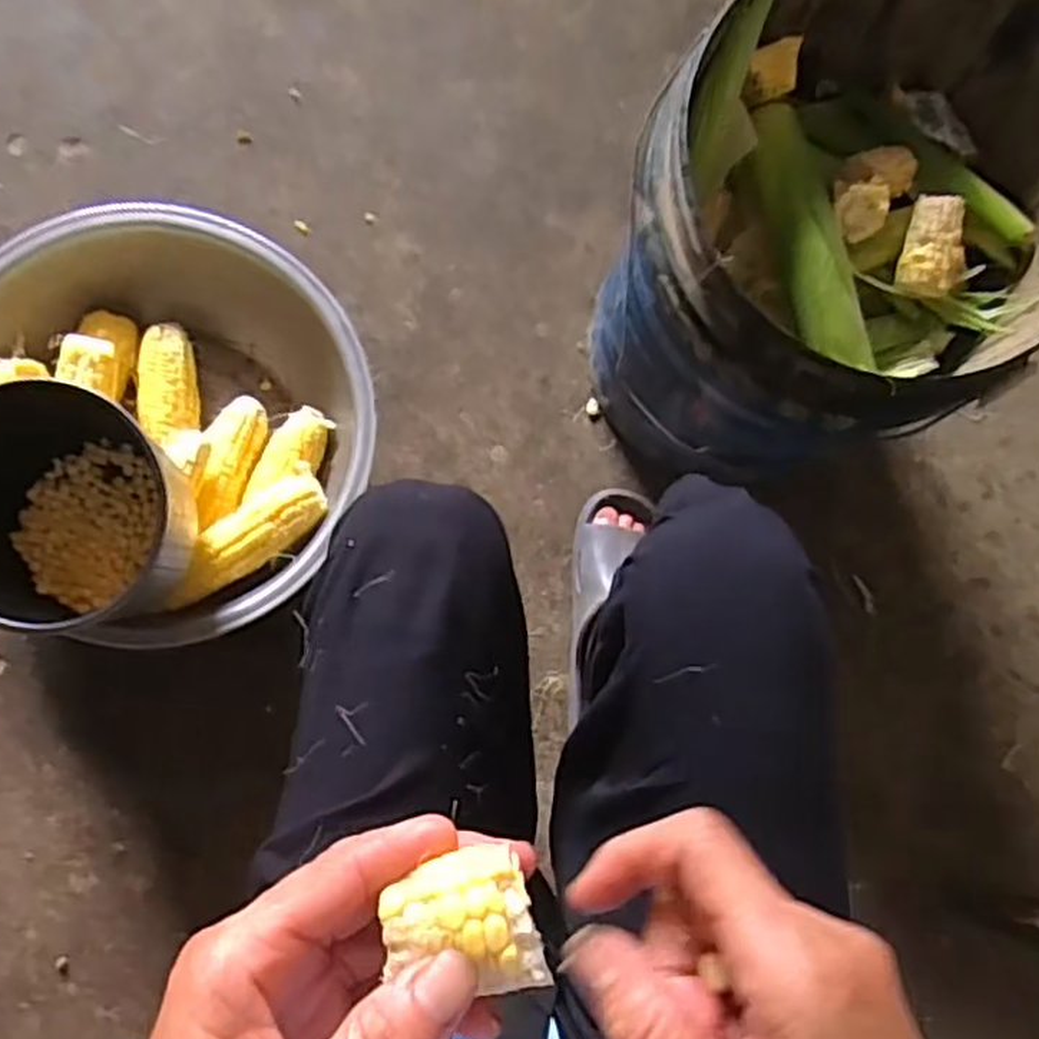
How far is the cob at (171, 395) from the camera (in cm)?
78.3
